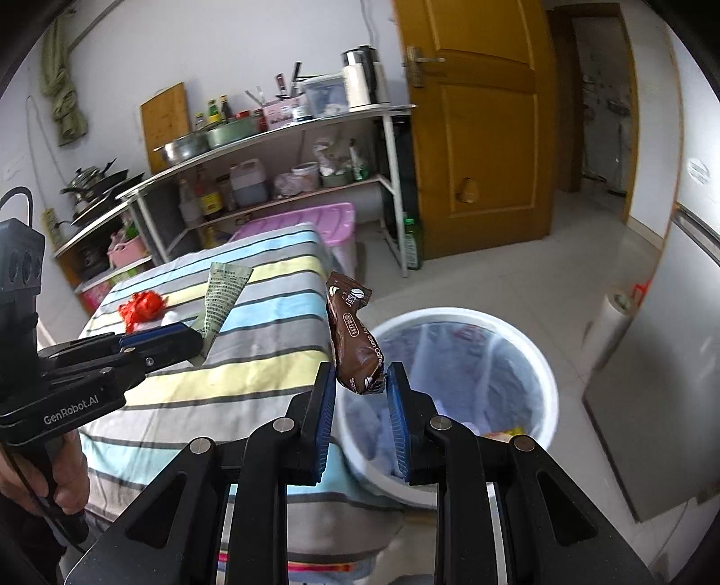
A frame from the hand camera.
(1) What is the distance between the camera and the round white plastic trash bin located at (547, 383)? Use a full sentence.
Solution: The z-distance from the camera to the round white plastic trash bin located at (547, 383) is 0.236 m.
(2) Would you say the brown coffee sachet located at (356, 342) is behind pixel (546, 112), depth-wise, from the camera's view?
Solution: no
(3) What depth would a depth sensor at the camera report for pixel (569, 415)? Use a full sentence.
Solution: The camera's distance to pixel (569, 415) comes out to 0.581 m.
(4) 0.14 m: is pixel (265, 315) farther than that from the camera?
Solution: yes
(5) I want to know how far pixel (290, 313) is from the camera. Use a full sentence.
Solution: The z-distance from the camera to pixel (290, 313) is 0.330 m.
